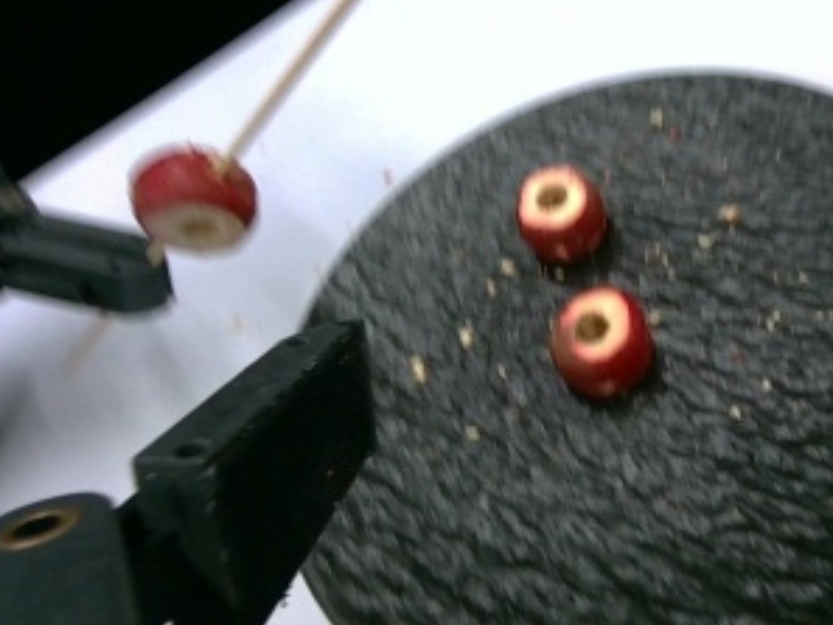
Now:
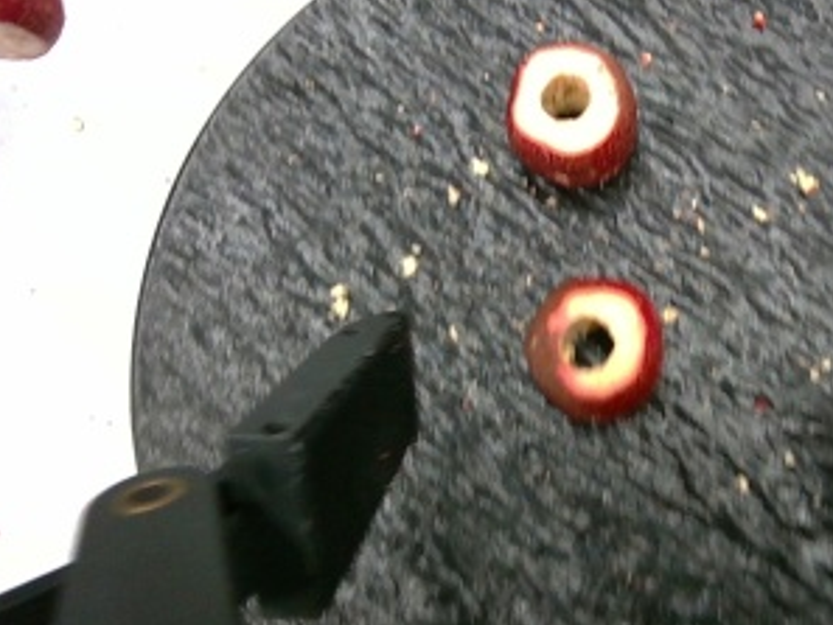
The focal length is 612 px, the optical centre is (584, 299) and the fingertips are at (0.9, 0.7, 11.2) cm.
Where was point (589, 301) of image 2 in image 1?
[587, 301]
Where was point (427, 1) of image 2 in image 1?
[460, 180]
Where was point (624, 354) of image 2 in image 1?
[616, 326]
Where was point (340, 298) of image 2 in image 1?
[419, 366]
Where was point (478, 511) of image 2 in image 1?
[530, 492]
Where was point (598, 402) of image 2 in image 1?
[605, 362]
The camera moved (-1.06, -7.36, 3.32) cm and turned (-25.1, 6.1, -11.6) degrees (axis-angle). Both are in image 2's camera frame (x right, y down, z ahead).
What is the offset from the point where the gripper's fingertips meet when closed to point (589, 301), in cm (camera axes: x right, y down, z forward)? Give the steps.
In image 1: (587, 301)
Lens distortion: small
With the camera's turn undone = (587, 301) rotated by (25.1, -6.1, 11.6) degrees = (547, 9)
Shift in y = 9 - 301 = -292 px
Pixels from centre = 9 - 299 = -290 px
Depth = (focal length * move down - pixels from centre * move ahead) / shift = (612 * (-7.36) - (-290) * 3.32) / (-292) = (-4504.32 - (-962.8)) / (-292) = -3541.52 / (-292) = 12.1 cm
Right of the camera = (x - centre x) * depth / focal length = (589 - 584) * 12.1 / 612 = 0.1 cm
Down from the camera = (y - centre y) * depth / focal length = (301 - 299) * 12.1 / 612 = 0.0 cm
Offset = (right, down, depth) - fingertips = (0.1, 0.0, 12.1) - (0.9, 0.7, 11.2) = (-0.8, -0.7, 0.9) cm
Between the fingers? maybe
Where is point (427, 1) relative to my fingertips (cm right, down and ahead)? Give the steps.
In image 1: (460, 180)
Lens distortion: small
With the camera's turn undone = (460, 180) rotated by (25.1, -6.1, 11.6) degrees = (419, -195)
Shift in y = -195 - 1 = -196 px
Pixels from centre = -195 - 299 = -494 px
Depth = (focal length * move down - pixels from centre * move ahead) / shift = (612 * (-7.36) - (-494) * 3.32) / (-196) = (-4504.32 - (-1640.08)) / (-196) = -2864.24 / (-196) = 14.6 cm
Right of the camera = (x - centre x) * depth / focal length = (427 - 584) * 14.6 / 612 = -3.7 cm
Down from the camera = (y - centre y) * depth / focal length = (1 - 299) * 14.6 / 612 = -7.1 cm
Offset = (right, down, depth) - fingertips = (-3.7, -7.1, 14.6) - (0.9, 0.7, 11.2) = (-4.6, -7.8, 3.4) cm
Between the fingers? no
